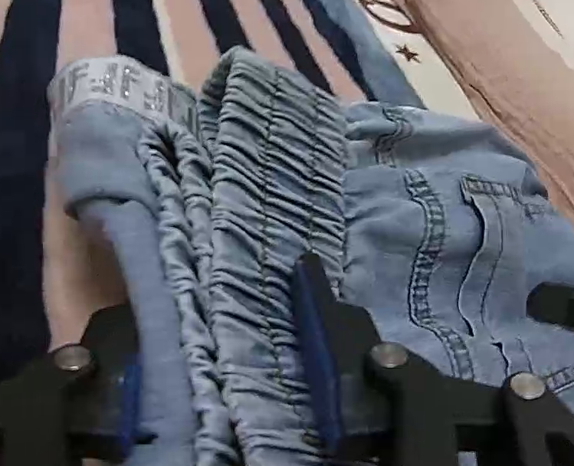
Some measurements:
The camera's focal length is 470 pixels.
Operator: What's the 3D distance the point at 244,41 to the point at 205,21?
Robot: The straight-line distance between the point at 244,41 and the point at 205,21 is 3.2 cm.
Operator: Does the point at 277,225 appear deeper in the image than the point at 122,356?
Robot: yes
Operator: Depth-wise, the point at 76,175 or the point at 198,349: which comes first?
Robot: Of the point at 76,175 and the point at 198,349, nearest the camera position is the point at 198,349.
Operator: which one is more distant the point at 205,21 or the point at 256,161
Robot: Looking at the point at 205,21 and the point at 256,161, the one further back is the point at 205,21.
